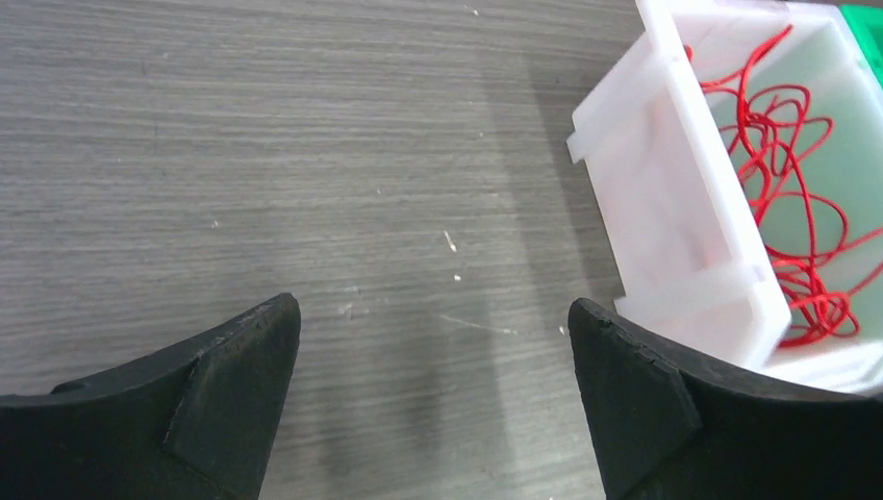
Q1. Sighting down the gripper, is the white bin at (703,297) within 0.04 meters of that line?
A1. no

